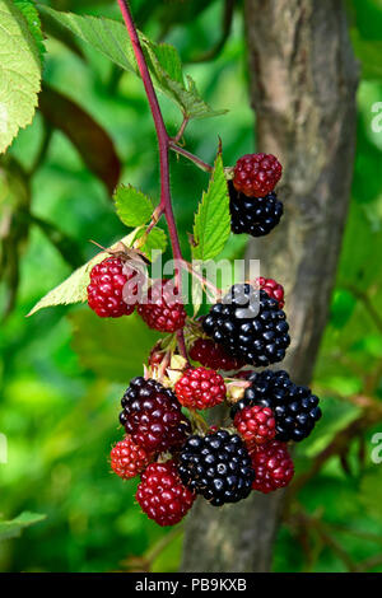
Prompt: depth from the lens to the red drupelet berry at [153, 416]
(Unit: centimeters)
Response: About 28.8 cm.

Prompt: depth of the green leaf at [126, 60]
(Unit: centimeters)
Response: About 30.9 cm.

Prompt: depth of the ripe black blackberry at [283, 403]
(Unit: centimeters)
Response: About 29.7 cm.

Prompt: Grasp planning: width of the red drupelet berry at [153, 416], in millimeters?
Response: Roughly 21 mm.

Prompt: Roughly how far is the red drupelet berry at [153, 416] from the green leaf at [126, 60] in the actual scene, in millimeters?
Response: 96 mm

